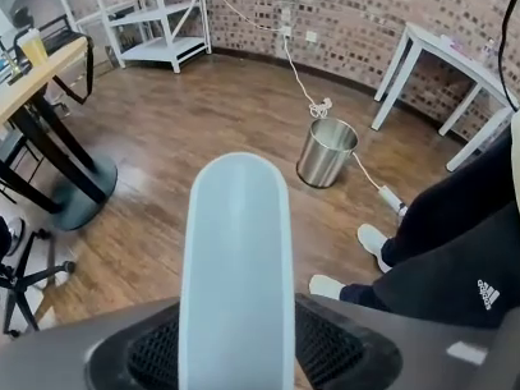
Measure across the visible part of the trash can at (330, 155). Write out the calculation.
Actual span ≈ 22.2 cm
Edge pixels: (304, 142), (347, 164)
Span in pixels = √((347 - 304)² + (164 - 142)²) = 48 px
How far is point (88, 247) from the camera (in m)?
0.853
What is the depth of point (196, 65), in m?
1.761
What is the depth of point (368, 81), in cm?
139.5
